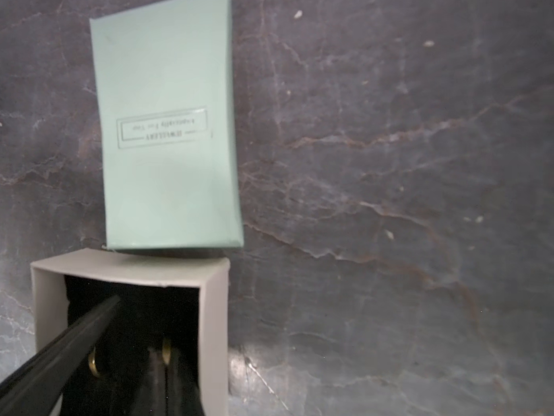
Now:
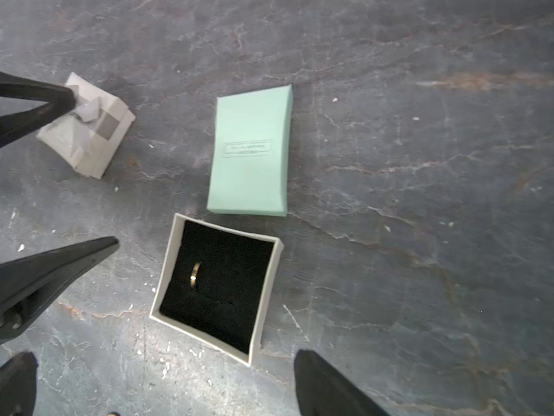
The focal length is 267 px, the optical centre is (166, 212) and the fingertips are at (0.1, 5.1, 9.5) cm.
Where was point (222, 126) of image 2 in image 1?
[108, 85]
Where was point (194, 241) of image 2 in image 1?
[89, 298]
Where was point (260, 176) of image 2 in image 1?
[192, 181]
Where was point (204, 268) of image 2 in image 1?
[109, 341]
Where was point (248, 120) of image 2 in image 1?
[158, 68]
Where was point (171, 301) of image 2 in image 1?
[74, 404]
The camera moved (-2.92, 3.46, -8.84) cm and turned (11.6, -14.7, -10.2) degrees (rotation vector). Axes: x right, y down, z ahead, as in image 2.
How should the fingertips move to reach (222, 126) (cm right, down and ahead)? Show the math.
Match in image 1: (108, 85)
Lens distortion: small
Corrected for the turn = (108, 85) rotated by (-11.6, 14.7, 10.2) degrees = (196, 146)
Shift in x = 196 − 222 = -26 px
Pixels from centre = 196 − 166 = 30 px
Depth = (focal length × move right − pixels from centre × move ahead) ÷ shift = (267 × (-2.92) − 30 × (-8.84)) ÷ (-26) = (-779.64 − (-265.2)) ÷ (-26) = -514.44 ÷ (-26) = 19.8 cm
Right of the camera ≈ 4.1 cm
Down from the camera ≈ -5.9 cm
From the fingertips = (right, down, depth) − fingertips = (4.1, -5.9, 19.8) − (0.1, 5.1, 9.5) = (4.0, -11.0, 10.3) cm
Would closing now pinch that exact spot? no
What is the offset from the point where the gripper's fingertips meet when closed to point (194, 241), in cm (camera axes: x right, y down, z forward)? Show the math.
Match in image 1: (89, 298)
Lens distortion: small
Corrected for the turn = (89, 298) rotated by (-11.6, 14.7, 10.2) degrees = (137, 347)
Shift in y = 347 − 241 = 106 px
Pixels from centre = 347 − 212 = 135 px
Depth = (focal length × move down − pixels from centre × move ahead) ÷ shift = (267 × 3.46 − 135 × (-8.84)) ÷ 106 = (923.82 − (-1193.4)) ÷ 106 = 2117.22 ÷ 106 = 20.0 cm
Right of the camera ≈ 2.1 cm
Down from the camera ≈ 2.0 cm
From the fingertips = (right, down, depth) − fingertips = (2.1, 2.0, 20.0) − (0.1, 5.1, 9.5) = (2.0, -3.1, 10.5) cm
Would closing now pinch that exact spot? no
